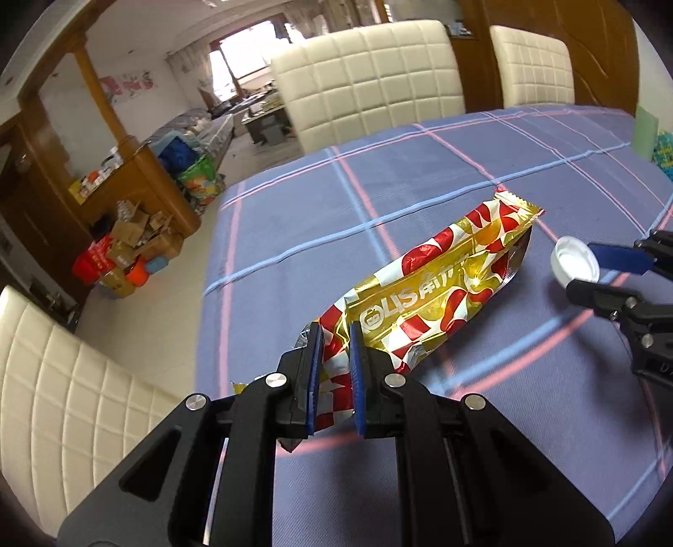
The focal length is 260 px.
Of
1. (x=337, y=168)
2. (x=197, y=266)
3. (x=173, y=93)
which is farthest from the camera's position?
(x=173, y=93)

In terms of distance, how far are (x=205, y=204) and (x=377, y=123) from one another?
2.182 meters

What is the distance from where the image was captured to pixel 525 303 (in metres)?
0.149

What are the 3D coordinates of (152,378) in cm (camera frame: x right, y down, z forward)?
(-105.5, 62.2, 112.7)

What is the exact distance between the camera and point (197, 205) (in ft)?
7.038

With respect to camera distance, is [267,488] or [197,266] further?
[197,266]

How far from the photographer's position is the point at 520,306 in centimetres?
14.9

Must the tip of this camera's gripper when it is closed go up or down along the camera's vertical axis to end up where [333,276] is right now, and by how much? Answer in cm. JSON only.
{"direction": "up", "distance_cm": 3.0}

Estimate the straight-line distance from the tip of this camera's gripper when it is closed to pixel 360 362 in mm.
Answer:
43

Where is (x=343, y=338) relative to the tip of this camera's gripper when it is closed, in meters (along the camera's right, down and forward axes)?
(0.004, -0.003, -0.012)

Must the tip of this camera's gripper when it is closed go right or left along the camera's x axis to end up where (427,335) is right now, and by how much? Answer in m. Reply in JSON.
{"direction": "right", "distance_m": 0.043}

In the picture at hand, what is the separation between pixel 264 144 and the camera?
2.849 metres

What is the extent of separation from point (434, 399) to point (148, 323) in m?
1.921

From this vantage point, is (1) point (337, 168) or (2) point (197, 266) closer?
(1) point (337, 168)

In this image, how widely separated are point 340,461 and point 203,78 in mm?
6116

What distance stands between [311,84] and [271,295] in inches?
16.48

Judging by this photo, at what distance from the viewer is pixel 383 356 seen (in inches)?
3.67

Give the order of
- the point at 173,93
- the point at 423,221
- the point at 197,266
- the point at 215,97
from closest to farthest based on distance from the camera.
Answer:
the point at 423,221 → the point at 197,266 → the point at 173,93 → the point at 215,97

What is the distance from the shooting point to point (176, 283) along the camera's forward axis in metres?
1.590

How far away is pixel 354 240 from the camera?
23.5cm

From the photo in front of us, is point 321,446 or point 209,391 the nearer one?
point 321,446

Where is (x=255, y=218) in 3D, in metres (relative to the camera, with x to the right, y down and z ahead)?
(-0.100, -0.065, 0.310)

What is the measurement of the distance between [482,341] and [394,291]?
77 mm

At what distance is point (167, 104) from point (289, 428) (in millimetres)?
5123

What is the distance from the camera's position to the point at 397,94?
17.40 inches

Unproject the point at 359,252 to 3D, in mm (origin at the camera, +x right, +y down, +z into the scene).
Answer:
(21, -16, 224)

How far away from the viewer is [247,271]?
0.822ft
